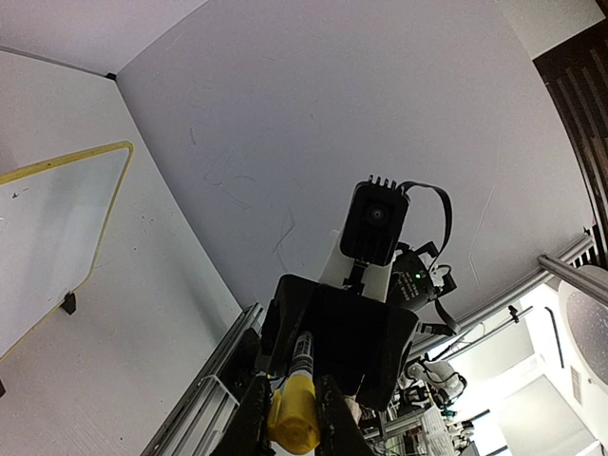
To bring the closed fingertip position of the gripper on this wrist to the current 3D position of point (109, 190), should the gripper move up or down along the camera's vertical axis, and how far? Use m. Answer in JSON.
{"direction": "up", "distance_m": 0.087}

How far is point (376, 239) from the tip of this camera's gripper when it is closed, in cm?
13.6

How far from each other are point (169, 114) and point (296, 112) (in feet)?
1.107

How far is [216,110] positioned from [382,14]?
475mm

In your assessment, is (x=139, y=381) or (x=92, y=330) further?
(x=139, y=381)

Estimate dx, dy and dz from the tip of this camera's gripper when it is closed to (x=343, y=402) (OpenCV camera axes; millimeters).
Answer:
(12, -5, -19)

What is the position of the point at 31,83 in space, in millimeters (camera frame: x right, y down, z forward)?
(-498, -263, 430)

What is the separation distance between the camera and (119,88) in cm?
78.2

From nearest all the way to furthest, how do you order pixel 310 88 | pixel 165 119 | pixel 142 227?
pixel 142 227 < pixel 310 88 < pixel 165 119

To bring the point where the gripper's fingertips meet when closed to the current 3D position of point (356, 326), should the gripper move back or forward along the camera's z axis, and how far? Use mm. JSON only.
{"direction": "forward", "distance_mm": 108}

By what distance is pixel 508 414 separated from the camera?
3.770 metres

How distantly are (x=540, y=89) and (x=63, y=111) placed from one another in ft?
3.563

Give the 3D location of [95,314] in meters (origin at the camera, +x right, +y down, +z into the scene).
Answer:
(-0.282, 0.130, 0.384)

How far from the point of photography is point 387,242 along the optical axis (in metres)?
0.210

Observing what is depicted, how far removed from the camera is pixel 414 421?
6.038 feet

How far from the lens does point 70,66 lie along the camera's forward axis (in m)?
0.595

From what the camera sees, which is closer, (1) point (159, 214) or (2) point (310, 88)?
(1) point (159, 214)

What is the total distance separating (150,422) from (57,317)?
0.190 m

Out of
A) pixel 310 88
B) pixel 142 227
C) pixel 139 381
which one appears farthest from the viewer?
pixel 310 88

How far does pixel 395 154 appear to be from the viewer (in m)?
0.704

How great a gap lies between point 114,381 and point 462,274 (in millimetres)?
751

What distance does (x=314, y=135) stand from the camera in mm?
730

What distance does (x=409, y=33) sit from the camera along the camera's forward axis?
65.0cm

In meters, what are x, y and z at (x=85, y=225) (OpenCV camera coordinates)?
(-0.229, 0.004, 0.301)

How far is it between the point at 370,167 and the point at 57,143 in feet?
2.128

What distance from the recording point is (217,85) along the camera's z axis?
2.447ft

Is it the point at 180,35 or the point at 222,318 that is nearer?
the point at 222,318
